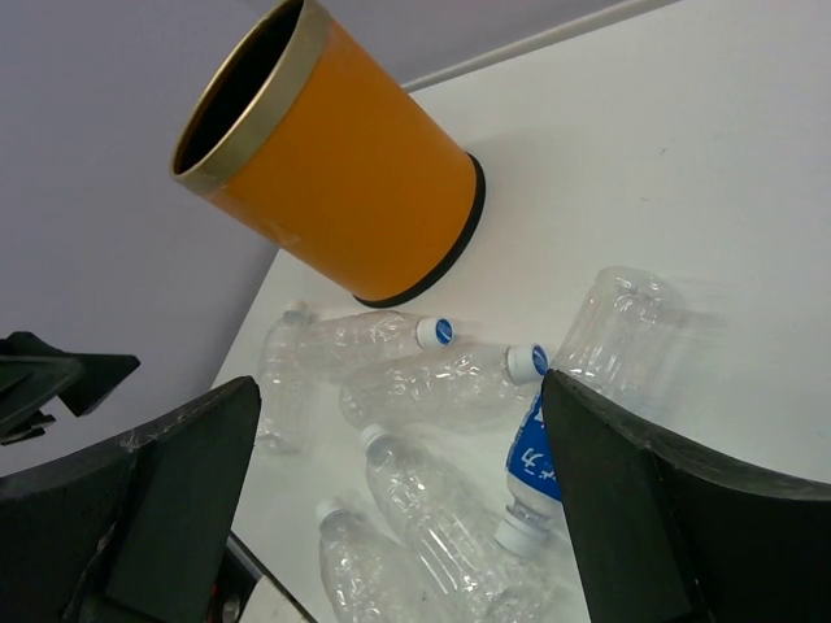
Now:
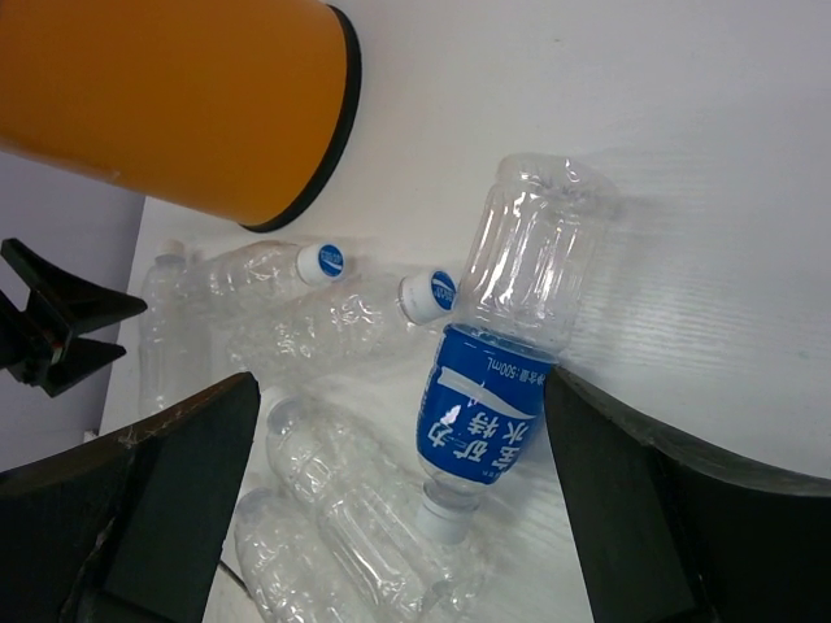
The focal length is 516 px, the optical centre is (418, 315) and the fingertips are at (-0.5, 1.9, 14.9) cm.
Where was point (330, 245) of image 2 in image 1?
[445, 320]
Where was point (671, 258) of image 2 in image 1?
[723, 358]
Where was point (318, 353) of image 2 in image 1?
[427, 398]
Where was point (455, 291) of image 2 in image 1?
[547, 363]
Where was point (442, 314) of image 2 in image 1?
[536, 378]
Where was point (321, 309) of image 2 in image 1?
[437, 363]
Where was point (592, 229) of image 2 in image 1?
[663, 329]
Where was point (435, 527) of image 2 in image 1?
[513, 539]
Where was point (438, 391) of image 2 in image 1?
[534, 425]
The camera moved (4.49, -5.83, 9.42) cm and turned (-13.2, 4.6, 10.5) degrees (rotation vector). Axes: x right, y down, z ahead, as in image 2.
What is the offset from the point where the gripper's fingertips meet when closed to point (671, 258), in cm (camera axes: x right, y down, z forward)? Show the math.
In image 1: (723, 358)
Lens distortion: small
Corrected for the turn = (723, 358) rotated by (13.2, -4.6, -10.5) degrees = (667, 188)
Shift in y = 188 − 258 = -70 px
Pixels from centre = 188 − 315 = -127 px
Depth = (focal length × move down − pixels from centre × move ahead) / shift = (516 × (-5.83) − (-127) × 9.42) / (-70) = (-3008.28 − (-1196.34)) / (-70) = -1811.94 / (-70) = 25.9 cm
Right of the camera ≈ 12.9 cm
Down from the camera ≈ -2.9 cm
Offset = (right, down, depth) − fingertips = (12.9, -2.9, 25.9) − (-0.5, 1.9, 14.9) = (13.4, -4.8, 11.0) cm
Would closing now pinch that exact spot? no
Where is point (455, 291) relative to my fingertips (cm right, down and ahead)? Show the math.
In image 1: (547, 363)
Lens distortion: small
Corrected for the turn = (547, 363) rotated by (13.2, -4.6, -10.5) degrees = (501, 224)
Shift in y = 224 − 291 = -67 px
Pixels from centre = 224 − 315 = -91 px
Depth = (focal length × move down − pixels from centre × move ahead) / shift = (516 × (-5.83) − (-91) × 9.42) / (-67) = (-3008.28 − (-857.22)) / (-67) = -2151.06 / (-67) = 32.1 cm
Right of the camera = (x − centre x) × depth / focal length = (455 − 418) × 32.1 / 516 = 2.3 cm
Down from the camera = (y − centre y) × depth / focal length = (291 − 315) × 32.1 / 516 = -1.5 cm
Offset = (right, down, depth) − fingertips = (2.3, -1.5, 32.1) − (-0.5, 1.9, 14.9) = (2.8, -3.4, 17.2) cm
Would closing now pinch that exact spot? no
